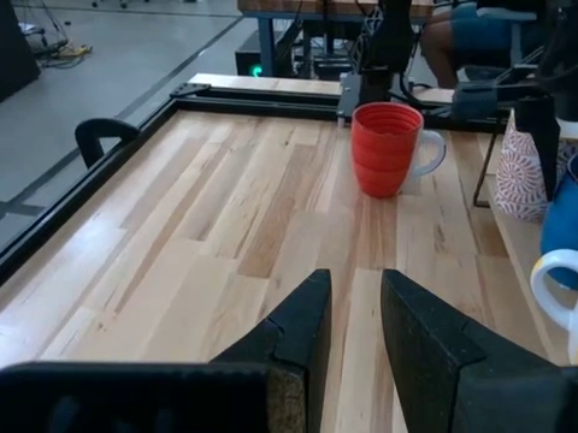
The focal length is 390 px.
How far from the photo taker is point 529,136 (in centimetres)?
34.8

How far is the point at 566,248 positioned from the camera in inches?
11.77

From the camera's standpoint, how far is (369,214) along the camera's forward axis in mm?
493

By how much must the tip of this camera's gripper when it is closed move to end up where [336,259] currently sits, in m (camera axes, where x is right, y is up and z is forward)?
(0.034, -0.028, 0.328)

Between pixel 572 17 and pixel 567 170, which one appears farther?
pixel 567 170

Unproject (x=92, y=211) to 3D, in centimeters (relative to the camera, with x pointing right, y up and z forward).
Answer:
(-25.2, 0.7, 52.6)

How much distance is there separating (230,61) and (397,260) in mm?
3487

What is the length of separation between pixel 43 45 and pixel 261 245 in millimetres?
4210

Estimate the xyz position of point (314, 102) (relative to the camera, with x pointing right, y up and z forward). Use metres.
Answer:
(0.050, 0.214, 0.733)

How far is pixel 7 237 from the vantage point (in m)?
1.826

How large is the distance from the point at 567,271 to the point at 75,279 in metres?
0.482

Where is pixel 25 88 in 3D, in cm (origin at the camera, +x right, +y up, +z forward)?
(-204.8, 100.4, 323.8)

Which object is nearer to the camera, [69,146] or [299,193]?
[299,193]

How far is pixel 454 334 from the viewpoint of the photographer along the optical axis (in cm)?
6.6

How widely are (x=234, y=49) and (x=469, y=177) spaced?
3711mm

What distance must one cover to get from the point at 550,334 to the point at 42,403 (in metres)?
0.360

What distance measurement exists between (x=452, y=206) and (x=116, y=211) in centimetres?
43.8

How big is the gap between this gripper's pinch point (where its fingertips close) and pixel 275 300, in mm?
298

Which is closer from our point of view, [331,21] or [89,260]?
[89,260]

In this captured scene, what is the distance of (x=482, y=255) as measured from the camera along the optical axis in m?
0.427

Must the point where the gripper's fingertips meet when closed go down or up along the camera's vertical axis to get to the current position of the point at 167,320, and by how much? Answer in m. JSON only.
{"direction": "down", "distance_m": 0.080}

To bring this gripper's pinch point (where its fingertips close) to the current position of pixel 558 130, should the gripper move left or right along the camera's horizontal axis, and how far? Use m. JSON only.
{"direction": "right", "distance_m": 0.183}

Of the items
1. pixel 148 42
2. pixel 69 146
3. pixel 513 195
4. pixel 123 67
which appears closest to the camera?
pixel 513 195

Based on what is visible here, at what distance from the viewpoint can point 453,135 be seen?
0.644 meters

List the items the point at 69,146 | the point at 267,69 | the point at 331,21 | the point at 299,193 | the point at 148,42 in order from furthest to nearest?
the point at 148,42 > the point at 69,146 > the point at 267,69 > the point at 331,21 > the point at 299,193

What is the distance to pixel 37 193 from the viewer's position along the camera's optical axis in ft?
6.848

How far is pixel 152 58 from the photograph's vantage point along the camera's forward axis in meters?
3.681
